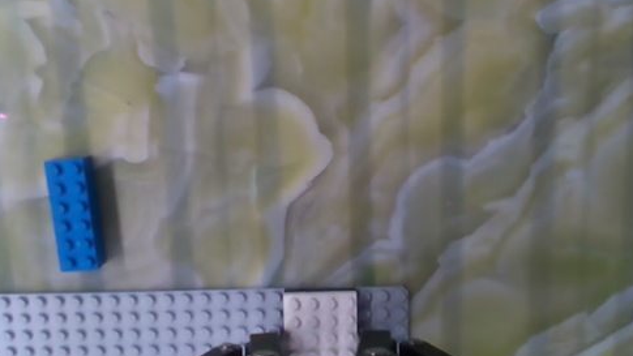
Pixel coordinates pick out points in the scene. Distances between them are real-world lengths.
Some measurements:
Measured point to point, the spot at pixel (x=128, y=73) and the spot at pixel (x=85, y=43) are two centimetres apart.
Seen from the camera, the spot at pixel (x=358, y=202) lies at a depth of twenty-six centimetres.
The spot at pixel (x=463, y=292) and the spot at pixel (x=370, y=115) are nine centimetres apart.
From where the picture was taken, the spot at pixel (x=350, y=38) is about twenty-four centimetres away.
